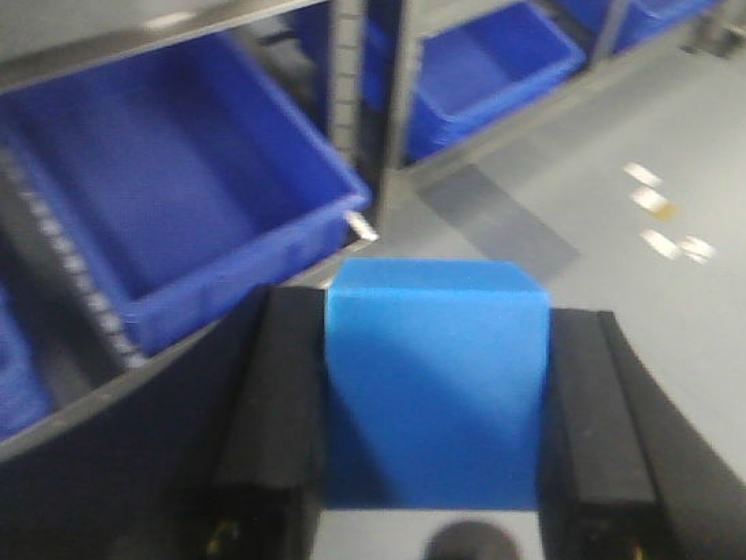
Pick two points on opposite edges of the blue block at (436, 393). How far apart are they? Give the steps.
Physical span: about 3.9 cm
Endpoints: (434, 507), (439, 260)
Span in the image = sqrt((439 - 434)^2 + (507 - 260)^2) = 247 px
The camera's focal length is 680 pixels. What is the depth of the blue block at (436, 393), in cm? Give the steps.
Depth = focal length * physical span / span in the image = 680 * 3.9 / 247 = 10.7 cm
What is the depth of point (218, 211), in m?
1.06
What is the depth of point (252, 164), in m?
1.14
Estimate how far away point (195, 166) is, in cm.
111.5
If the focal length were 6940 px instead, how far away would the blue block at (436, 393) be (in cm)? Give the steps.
Depth = focal length * physical span / span in the image = 6940 * 3.9 / 247 = 109.6 cm
